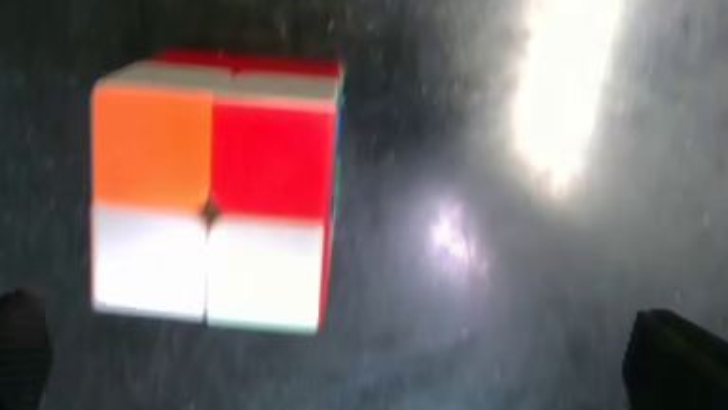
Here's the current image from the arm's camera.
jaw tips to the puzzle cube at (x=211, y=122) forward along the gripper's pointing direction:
4 cm
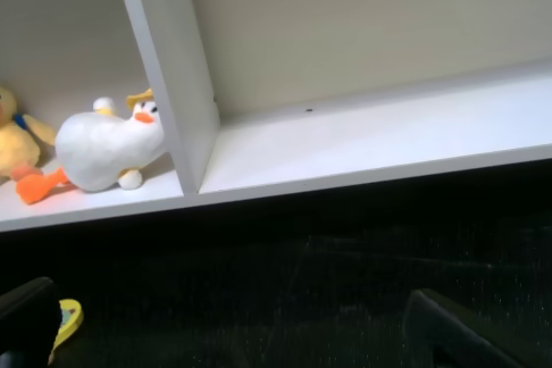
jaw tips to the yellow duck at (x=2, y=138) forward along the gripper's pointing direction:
32 cm
